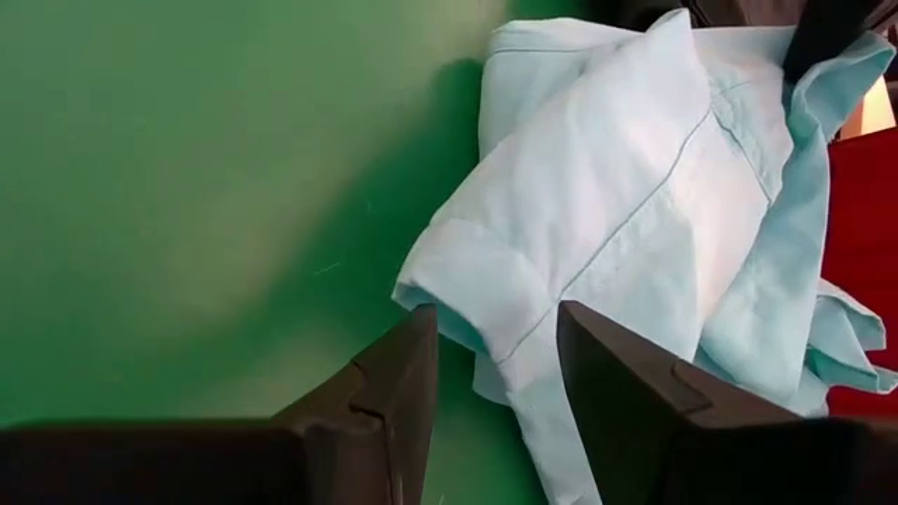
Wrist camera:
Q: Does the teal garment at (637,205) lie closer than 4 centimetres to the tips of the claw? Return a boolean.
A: False
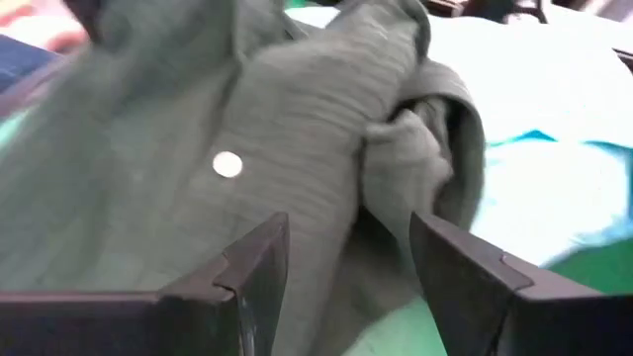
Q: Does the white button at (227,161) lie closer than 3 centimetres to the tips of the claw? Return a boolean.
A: False
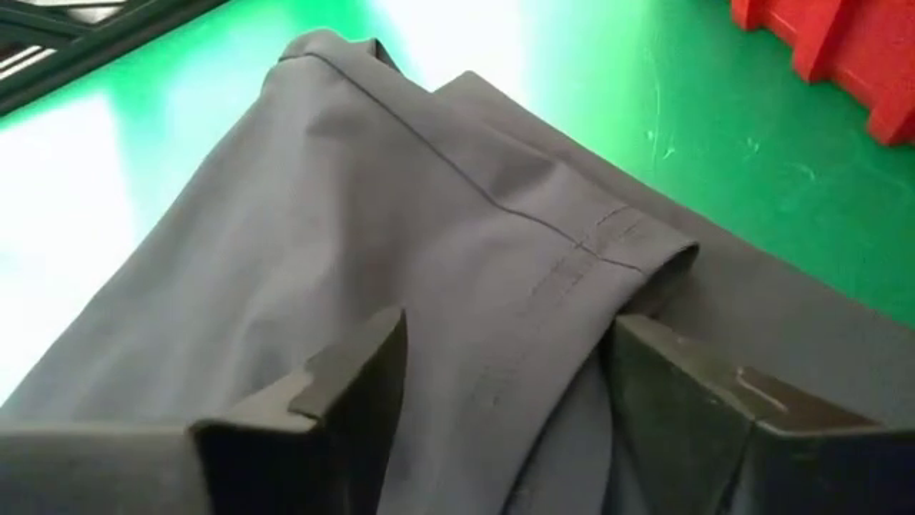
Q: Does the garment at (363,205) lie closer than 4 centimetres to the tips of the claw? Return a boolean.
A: False
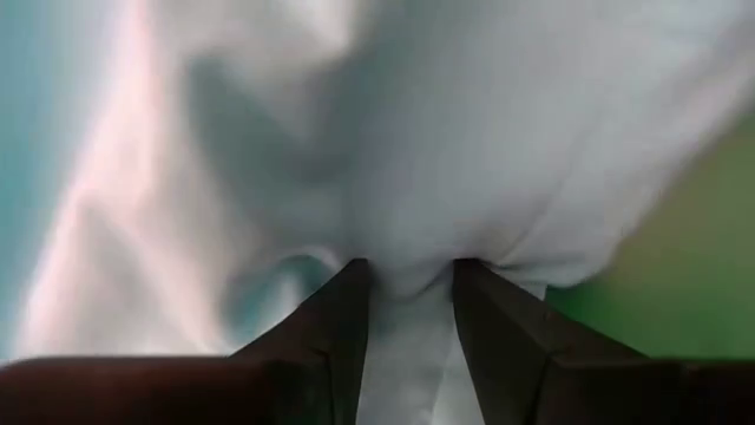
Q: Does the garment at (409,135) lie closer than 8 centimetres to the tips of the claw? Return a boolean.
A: True
